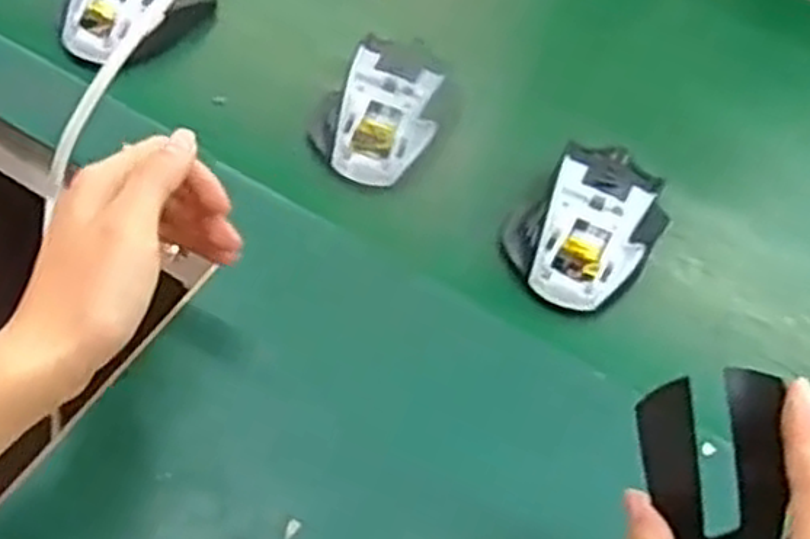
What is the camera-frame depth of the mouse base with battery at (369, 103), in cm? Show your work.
Edges: (419, 47), (344, 180)
Actual span across the line of sight ≈ 9.0 cm
Apparent span = sqrt((419 - 344)^2 + (180 - 47)^2) = 153 px
Focal length ≈ 980 px
Depth = focal length * actual span / apparent span = 980 * 9.0 / 153 = 57.6 cm
